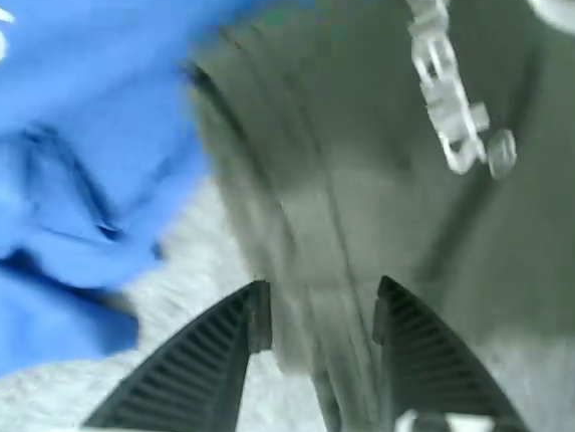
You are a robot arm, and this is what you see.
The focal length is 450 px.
Between pixel (200, 163) and pixel (41, 36), the nearer to the camera turns out to be pixel (41, 36).
The camera is separated from the blue cloth at pixel (79, 158) by 16.9 centimetres.
By my estimate, the green cloth at pixel (379, 178) is 16.0 centimetres from the camera.
The distance of pixel (41, 36) from the blue cloth at pixel (79, 158) is about 4.7 centimetres.
The estimated depth of pixel (472, 38) from the camera is 15.1 centimetres.
Pixel (371, 137) appears at a camera distance of 15.5 centimetres.
In camera coordinates, pixel (566, 52) has a depth of 15.3 centimetres.
The distance of the green cloth at pixel (379, 178) from pixel (200, 163) is about 6.9 centimetres.
